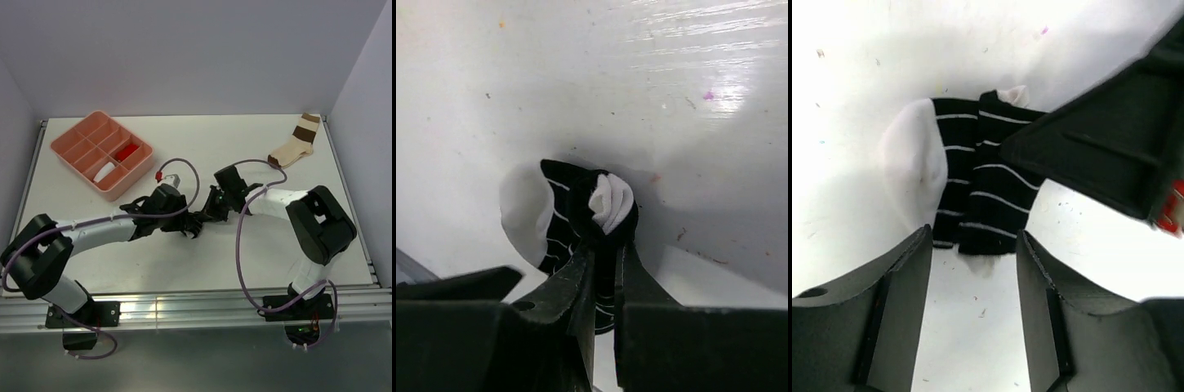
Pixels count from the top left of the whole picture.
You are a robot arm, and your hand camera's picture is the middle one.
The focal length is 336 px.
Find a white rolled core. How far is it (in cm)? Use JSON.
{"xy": [613, 202], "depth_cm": 13.8}
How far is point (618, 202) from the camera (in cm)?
13.7
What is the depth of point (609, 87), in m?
0.125
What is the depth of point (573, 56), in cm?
12.7
